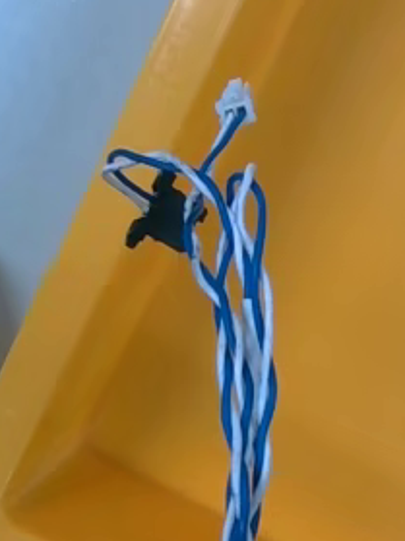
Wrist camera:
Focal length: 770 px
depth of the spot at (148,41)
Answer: 27.1 centimetres.
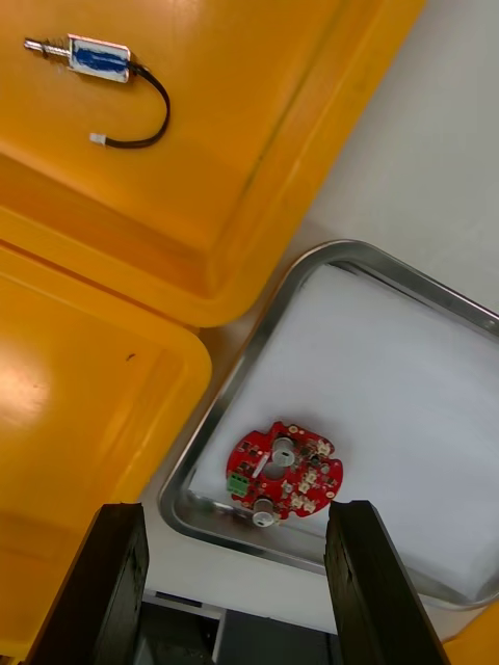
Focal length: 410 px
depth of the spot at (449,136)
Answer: 24.1 centimetres.
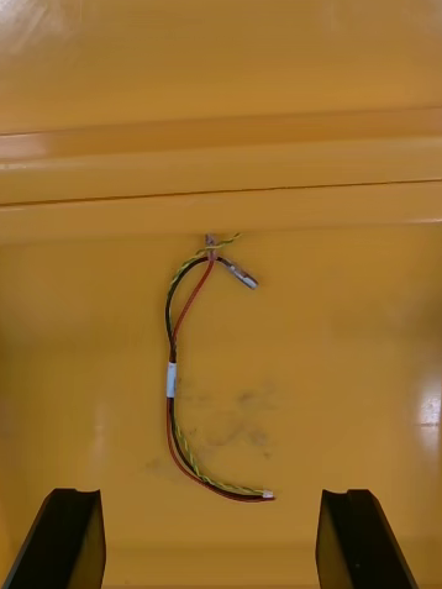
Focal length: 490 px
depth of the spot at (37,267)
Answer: 24.7 centimetres.
